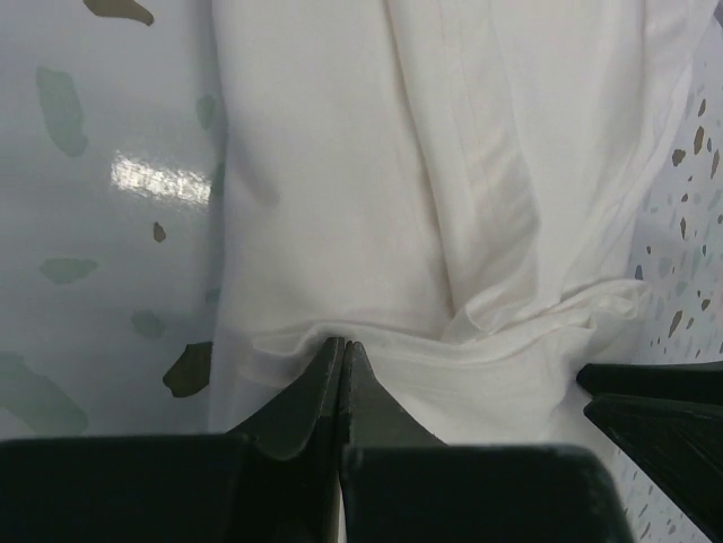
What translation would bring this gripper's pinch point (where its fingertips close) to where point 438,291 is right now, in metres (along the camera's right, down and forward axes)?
(0.036, -0.018, 0.027)

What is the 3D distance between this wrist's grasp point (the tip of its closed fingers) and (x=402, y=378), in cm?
3.2

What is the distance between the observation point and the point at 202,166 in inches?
4.77

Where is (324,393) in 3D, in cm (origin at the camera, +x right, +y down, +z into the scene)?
(-1.0, 2.5, 9.5)

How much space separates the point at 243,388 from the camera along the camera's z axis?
13.7 cm

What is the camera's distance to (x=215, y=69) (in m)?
0.118

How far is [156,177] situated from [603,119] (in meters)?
0.198

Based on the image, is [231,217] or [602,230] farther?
[602,230]

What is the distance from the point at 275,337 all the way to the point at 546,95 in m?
0.152

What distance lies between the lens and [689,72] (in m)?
0.229

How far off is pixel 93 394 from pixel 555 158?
19.3 cm

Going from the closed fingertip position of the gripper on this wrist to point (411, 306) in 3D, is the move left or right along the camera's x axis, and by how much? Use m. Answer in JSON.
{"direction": "right", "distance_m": 0.025}

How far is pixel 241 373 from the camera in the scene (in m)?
0.136

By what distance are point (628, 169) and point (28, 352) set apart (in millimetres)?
248

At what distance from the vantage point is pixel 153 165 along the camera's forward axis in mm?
114

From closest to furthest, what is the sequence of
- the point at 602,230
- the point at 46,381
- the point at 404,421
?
the point at 404,421 < the point at 46,381 < the point at 602,230

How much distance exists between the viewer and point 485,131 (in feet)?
0.539

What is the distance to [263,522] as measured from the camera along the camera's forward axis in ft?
0.146

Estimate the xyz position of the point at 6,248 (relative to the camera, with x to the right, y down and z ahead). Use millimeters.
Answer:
(-84, -6, 100)

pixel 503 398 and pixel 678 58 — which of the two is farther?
pixel 678 58

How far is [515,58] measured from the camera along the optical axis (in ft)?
0.573

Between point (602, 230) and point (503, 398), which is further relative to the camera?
point (602, 230)

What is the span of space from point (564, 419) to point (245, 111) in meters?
0.238

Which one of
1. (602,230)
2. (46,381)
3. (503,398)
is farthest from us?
(602,230)

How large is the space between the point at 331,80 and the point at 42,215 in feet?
0.285

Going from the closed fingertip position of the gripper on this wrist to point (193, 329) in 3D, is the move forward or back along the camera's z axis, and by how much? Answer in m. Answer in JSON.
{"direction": "back", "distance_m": 0.019}

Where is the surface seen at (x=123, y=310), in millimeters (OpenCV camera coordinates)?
(-66, 9, 117)
